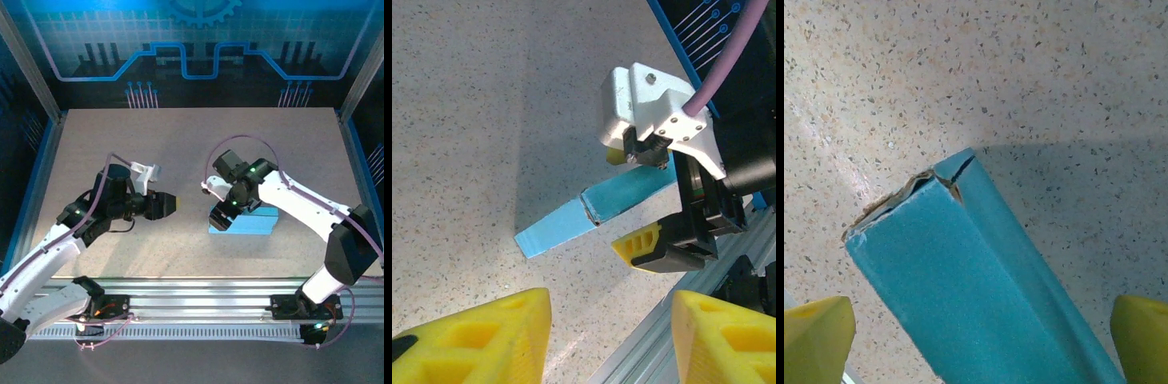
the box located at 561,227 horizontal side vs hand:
left
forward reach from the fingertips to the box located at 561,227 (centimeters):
15.1
